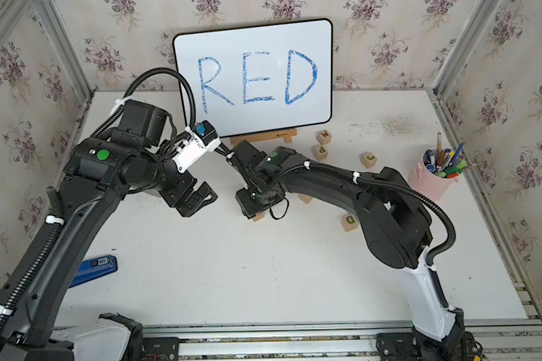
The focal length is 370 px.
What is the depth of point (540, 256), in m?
0.87
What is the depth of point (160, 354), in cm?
74.1
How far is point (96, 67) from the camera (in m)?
1.18
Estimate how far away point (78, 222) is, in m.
0.43
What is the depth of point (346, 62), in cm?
118.4
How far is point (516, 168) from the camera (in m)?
0.95
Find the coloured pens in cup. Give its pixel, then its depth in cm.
(443, 163), 92.8 cm
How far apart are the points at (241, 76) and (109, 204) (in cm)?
57.9
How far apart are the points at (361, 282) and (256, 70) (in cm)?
57.0
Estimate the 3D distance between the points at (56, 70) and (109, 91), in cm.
18.5
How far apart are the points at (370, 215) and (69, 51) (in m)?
0.98
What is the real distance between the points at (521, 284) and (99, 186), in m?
0.96
